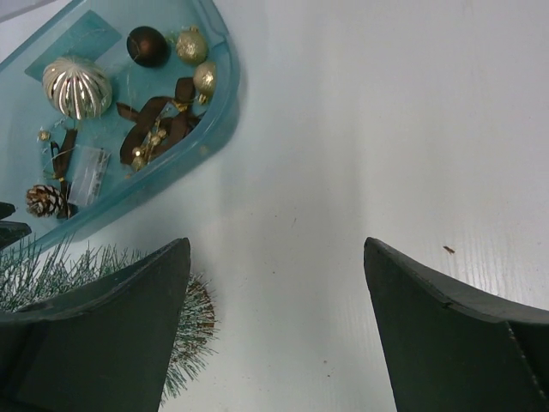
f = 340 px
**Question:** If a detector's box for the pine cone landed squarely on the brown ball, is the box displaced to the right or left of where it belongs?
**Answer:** right

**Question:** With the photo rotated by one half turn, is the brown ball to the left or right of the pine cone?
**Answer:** left

